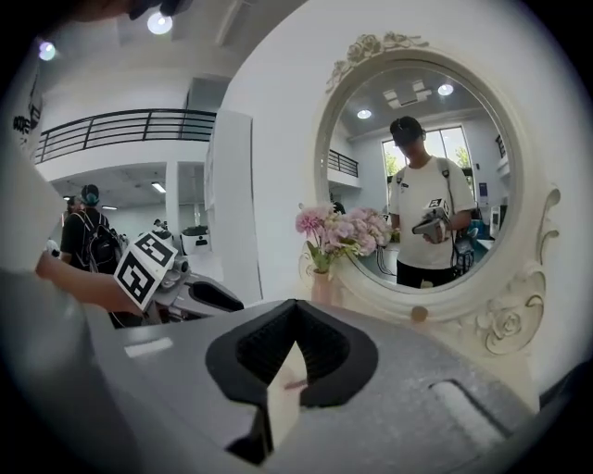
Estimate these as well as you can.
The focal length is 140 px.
Judging by depth only, is the point at 409,304 nearer to the viewer than the point at 322,138? Answer: Yes.
What's the camera's distance to the point at 322,124? Roughly is fine. Answer: Around 35 cm.
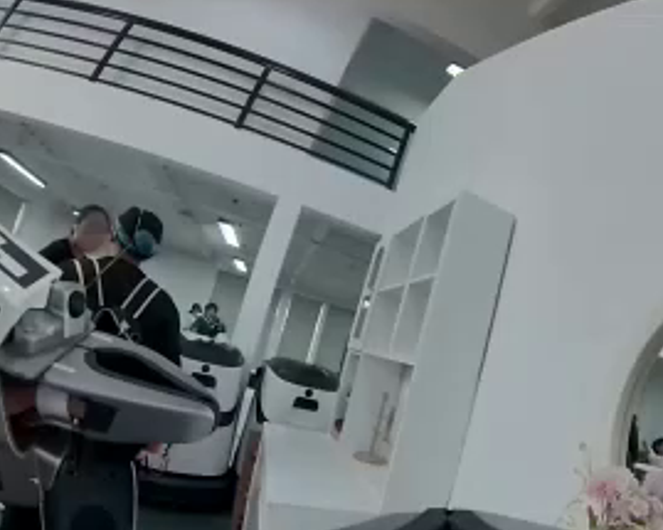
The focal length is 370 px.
Judging by depth only, is the point at 139,444 nearer to the viewer than the point at 375,393? Answer: Yes.
What's the camera's distance to the point at 193,168? Roughly is fine. Answer: Around 337 cm.
